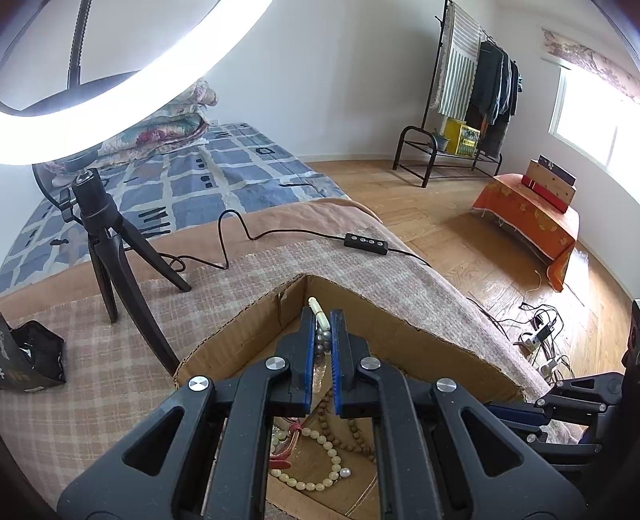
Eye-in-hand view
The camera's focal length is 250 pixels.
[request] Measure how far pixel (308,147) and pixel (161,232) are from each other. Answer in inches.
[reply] About 55.6 inches
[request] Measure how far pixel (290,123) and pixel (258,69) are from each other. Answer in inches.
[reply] About 17.0 inches
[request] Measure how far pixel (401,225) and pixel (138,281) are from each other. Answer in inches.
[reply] About 42.5 inches
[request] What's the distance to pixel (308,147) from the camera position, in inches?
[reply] About 62.8 inches
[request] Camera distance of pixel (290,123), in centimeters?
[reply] About 142.3 centimeters
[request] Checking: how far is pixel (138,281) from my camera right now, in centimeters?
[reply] About 26.8 centimeters
